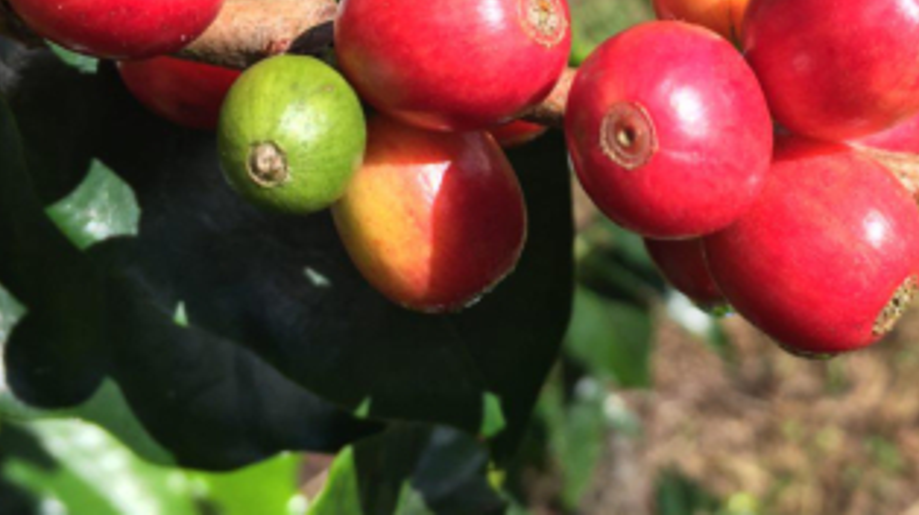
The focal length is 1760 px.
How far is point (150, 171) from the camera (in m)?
0.138
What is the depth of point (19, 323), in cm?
16.0
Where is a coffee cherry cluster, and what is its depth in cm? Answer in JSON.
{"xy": [668, 109], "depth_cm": 11.5}
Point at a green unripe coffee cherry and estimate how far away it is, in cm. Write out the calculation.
Location: (291, 136)
Opposite edges: (282, 212), (299, 57)
Size in pixels = √((299 - 282)² + (212 - 57)²) = 156 px
True size ≈ 1.0 cm
Distance = focal length × true size / size in pixels = 1760 × 1.0 / 156 = 11.3 cm
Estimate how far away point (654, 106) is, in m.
0.115
